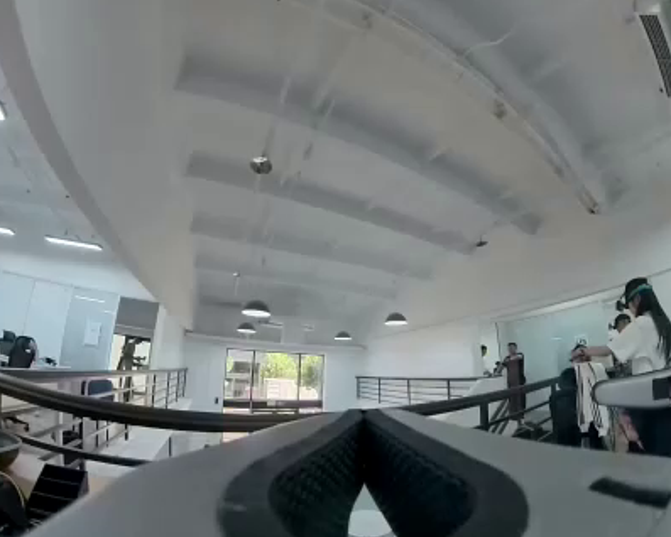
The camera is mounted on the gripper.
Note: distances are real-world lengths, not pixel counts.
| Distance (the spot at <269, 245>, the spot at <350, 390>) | 4.49 meters |
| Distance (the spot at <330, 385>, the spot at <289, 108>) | 6.33 meters |
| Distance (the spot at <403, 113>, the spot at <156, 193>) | 2.86 meters |
